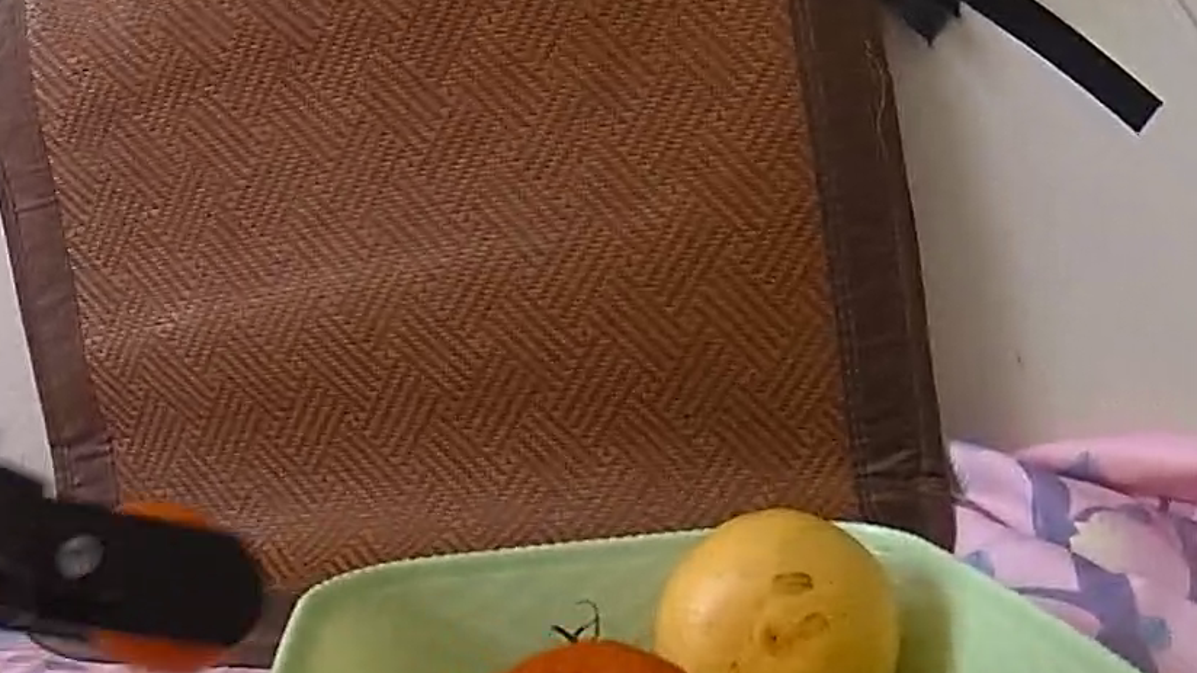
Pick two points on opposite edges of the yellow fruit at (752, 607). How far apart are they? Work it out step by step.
True size: about 6.3 cm
Edge pixels: (670, 573), (895, 668)
Size in the image = sqrt((895 - 670)^2 + (668 - 573)^2) = 244 px
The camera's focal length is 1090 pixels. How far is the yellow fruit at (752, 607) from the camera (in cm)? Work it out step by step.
Depth = focal length * true size / size in the image = 1090 * 6.3 / 244 = 28.1 cm
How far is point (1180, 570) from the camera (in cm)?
36.9
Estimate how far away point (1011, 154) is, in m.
0.400
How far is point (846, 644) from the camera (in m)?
0.258
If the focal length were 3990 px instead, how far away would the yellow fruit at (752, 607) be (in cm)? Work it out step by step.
Depth = focal length * true size / size in the image = 3990 * 6.3 / 244 = 103.0 cm
